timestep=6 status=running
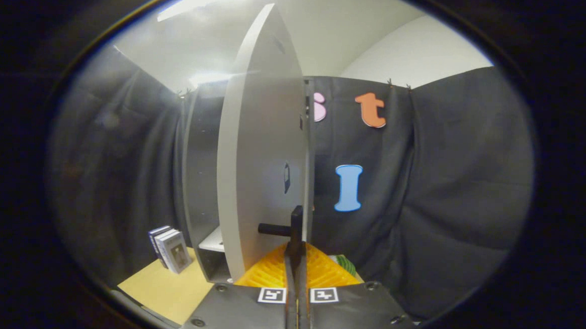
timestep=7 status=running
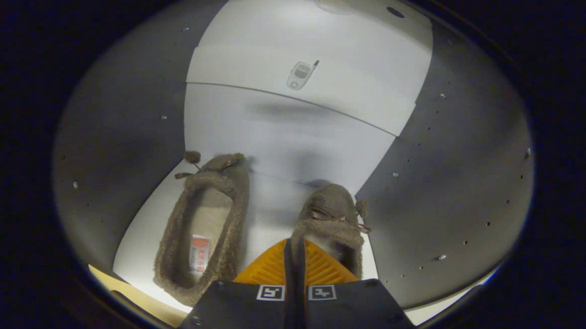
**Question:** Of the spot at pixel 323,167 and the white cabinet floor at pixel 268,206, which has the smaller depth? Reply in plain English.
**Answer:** The white cabinet floor at pixel 268,206 is nearer the lens.

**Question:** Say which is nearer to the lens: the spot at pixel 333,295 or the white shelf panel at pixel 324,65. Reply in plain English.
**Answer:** The spot at pixel 333,295 is closer to the camera.

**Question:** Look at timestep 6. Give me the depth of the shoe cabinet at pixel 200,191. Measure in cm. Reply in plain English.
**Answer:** That's 49.9 cm.

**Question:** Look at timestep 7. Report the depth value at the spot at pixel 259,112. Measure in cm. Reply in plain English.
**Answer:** 21.7 cm or so.

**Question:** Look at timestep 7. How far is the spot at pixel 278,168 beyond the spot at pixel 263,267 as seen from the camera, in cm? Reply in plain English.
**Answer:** I'd say 18.8 cm.

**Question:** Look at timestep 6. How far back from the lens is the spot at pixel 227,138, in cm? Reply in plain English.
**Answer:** About 9.8 cm from the camera.

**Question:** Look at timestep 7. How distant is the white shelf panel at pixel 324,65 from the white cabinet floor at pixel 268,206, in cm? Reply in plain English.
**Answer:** Close to 23.4 cm.

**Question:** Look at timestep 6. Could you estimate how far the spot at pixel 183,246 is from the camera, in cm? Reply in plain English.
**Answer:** Looks like 59.9 cm.

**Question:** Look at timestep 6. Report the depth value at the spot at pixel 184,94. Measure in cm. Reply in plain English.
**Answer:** Roughly 102.6 cm from the viewpoint.

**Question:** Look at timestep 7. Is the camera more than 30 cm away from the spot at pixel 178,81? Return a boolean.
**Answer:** false

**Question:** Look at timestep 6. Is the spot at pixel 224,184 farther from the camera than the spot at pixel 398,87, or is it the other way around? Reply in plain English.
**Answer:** The spot at pixel 398,87.

